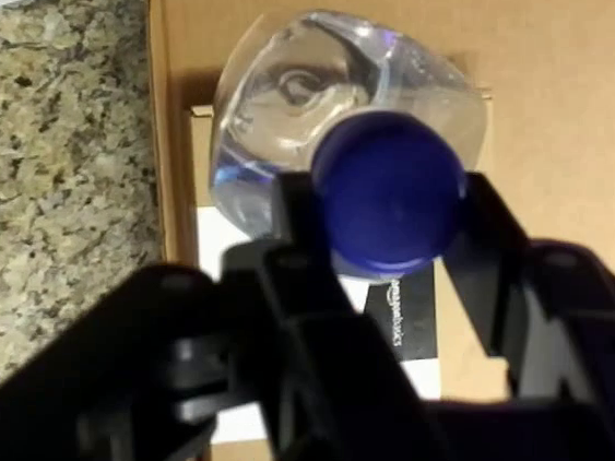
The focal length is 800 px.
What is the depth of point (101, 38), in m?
0.439
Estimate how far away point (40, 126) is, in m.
0.439
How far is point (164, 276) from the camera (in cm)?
12.0
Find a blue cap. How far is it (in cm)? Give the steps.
Position in the image: (385, 166)
Edges: (370, 111), (414, 269)
Span in pixels = √((414 − 370)² + (269 − 111)²) = 164 px
Real span ≈ 3.2 cm
Distance = focal length × real span ÷ span in pixels = 800 × 3.2 ÷ 164 = 15.6 cm
